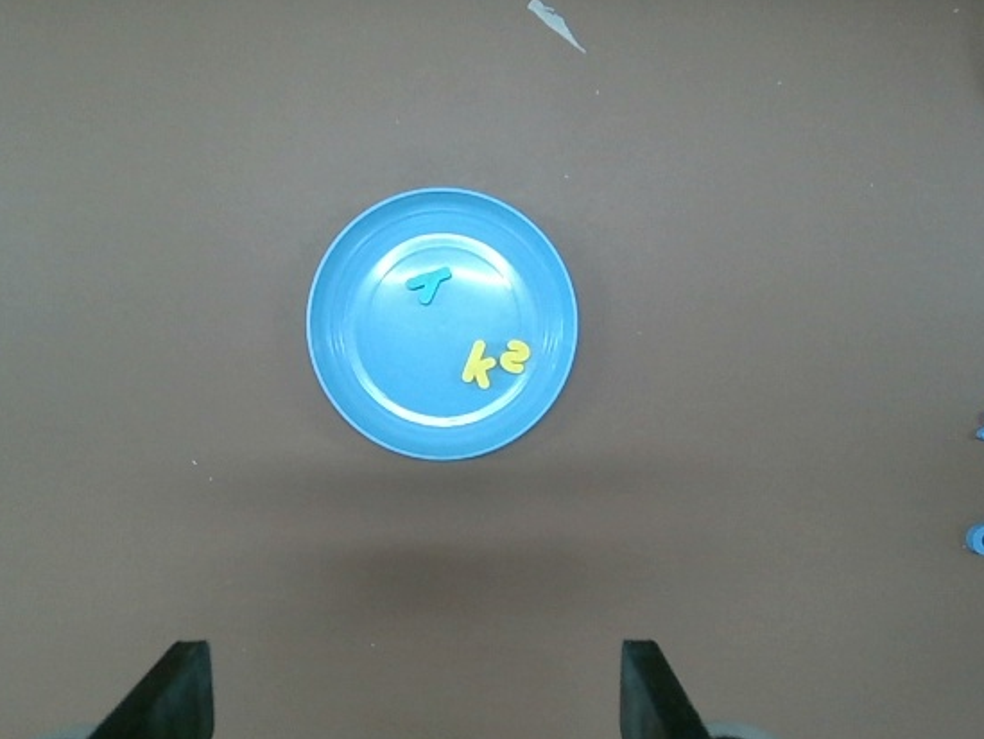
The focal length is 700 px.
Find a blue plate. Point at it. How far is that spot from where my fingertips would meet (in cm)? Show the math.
Where the fingertips would meet: at (419, 656), depth ≈ 16.4 cm
Blue plate: at (443, 304), depth ≈ 52.4 cm
Ahead = object depth − fingertip depth = 52.4 − 16.4 = 36.0 cm
Right of the fingertips ≈ -0.4 cm
Down from the fingertips ≈ -13.0 cm
Straight-line distance = √(ahead² + right² + down²) = √(36.0² + (-0.4)² + (-13.0)²) = 38.3 cm
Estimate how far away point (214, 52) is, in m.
0.511
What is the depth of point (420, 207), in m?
0.508
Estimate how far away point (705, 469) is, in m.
0.543
